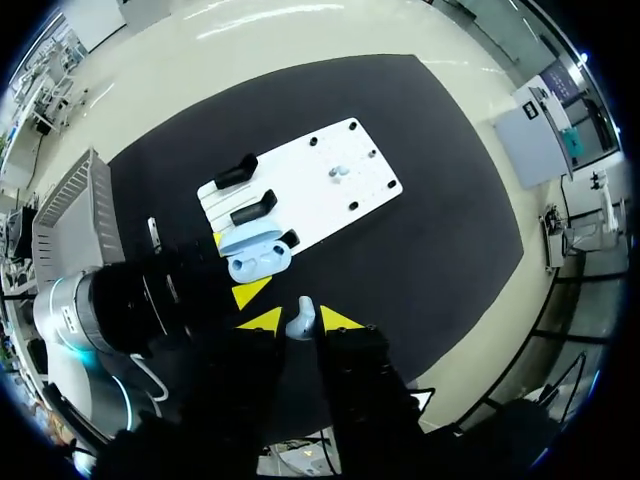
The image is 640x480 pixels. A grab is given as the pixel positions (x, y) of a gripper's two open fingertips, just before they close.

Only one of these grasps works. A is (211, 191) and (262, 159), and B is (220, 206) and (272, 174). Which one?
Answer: A

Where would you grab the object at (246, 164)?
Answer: [[231, 165], [245, 190]]

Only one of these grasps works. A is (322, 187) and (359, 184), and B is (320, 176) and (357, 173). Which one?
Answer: B

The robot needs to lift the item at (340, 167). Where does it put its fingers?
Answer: [[334, 162], [344, 188]]

